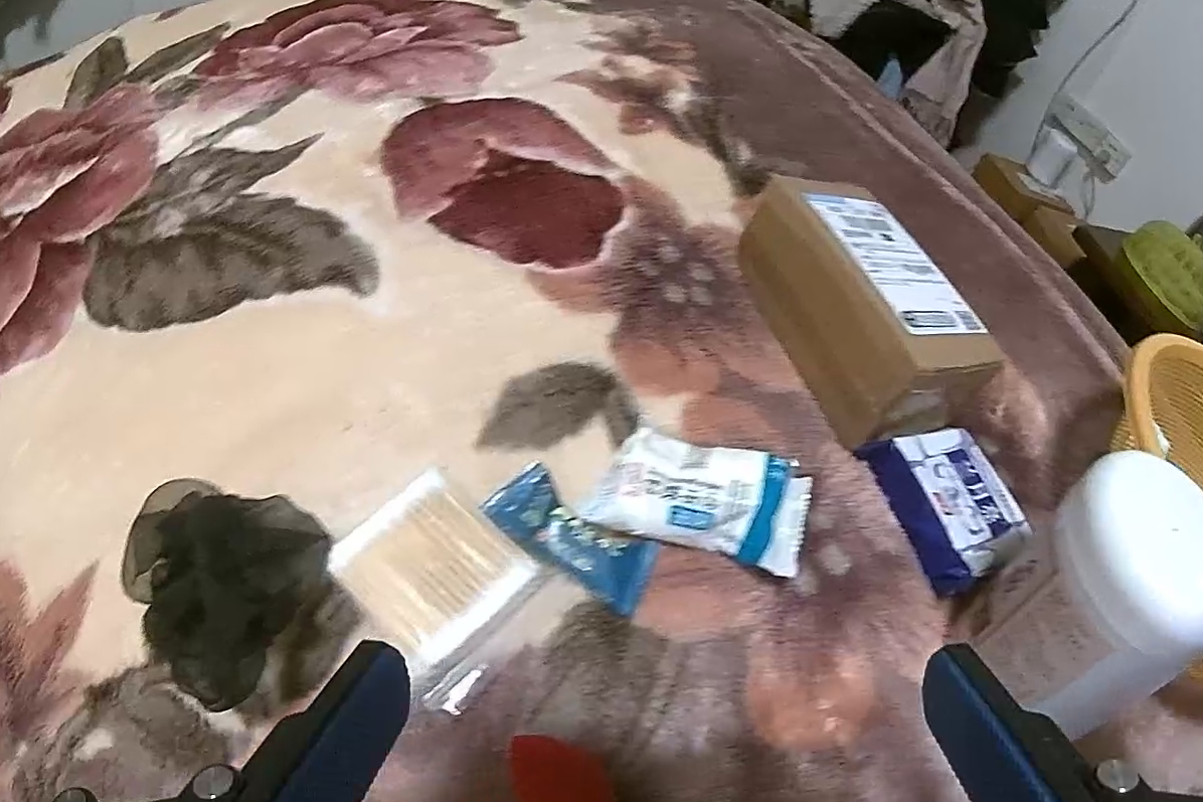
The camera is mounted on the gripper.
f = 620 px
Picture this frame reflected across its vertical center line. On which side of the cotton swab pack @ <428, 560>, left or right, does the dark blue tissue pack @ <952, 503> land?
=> left
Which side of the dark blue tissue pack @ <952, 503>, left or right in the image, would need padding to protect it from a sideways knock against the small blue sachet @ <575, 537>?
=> left
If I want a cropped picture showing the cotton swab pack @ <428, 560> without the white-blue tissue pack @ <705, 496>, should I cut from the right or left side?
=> right
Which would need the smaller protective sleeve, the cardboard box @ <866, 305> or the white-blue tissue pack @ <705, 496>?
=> the white-blue tissue pack
